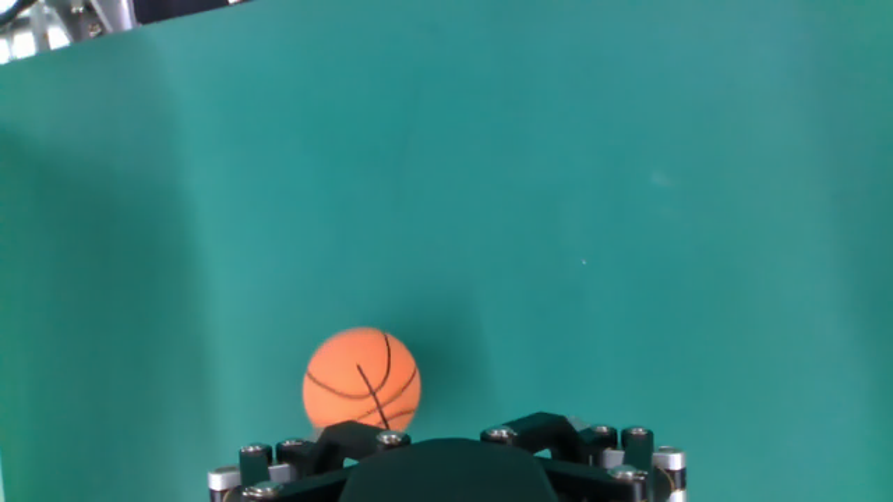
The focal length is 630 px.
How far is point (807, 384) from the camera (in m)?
0.348
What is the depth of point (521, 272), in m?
0.360
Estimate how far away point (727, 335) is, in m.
0.352
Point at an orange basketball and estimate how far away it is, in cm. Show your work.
Pixel: (360, 378)
Endpoints: (306, 376), (419, 380)
Apparent size = √((419 − 306)² + (380 − 376)²) = 113 px
Actual size ≈ 5.7 cm
Distance from the camera = focal length × actual size / apparent size = 630 × 5.7 / 113 = 31.8 cm
